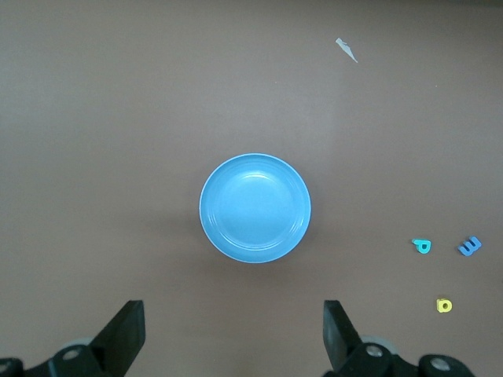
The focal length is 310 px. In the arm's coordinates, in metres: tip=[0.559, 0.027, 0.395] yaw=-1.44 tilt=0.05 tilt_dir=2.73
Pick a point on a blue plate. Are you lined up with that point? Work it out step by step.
Blue plate: at (255, 207)
Where the gripper would land: (254, 197)
Offset right in the image ≈ 0.003 m
Offset up in the image ≈ -0.018 m
Image right, in the arm's axes = (cos(yaw), sin(yaw)) = (cos(-1.44), sin(-1.44)) = (0.130, -0.991)
Image up, in the arm's axes = (-sin(yaw), cos(yaw)) = (0.991, 0.130)
Move = offset right · image right + offset up · image up = 0.003 · (0.130, -0.991) + (-0.018) · (0.991, 0.130) = (-0.017, -0.005) m
Target = tip + move = (0.559, 0.027) + (-0.017, -0.005) = (0.542, 0.022) m
Length of the move = √((-0.017)² + (-0.005)²) = 0.018 m
Lined up (within 0.02 m)? 0.018 < 0.02, so yes
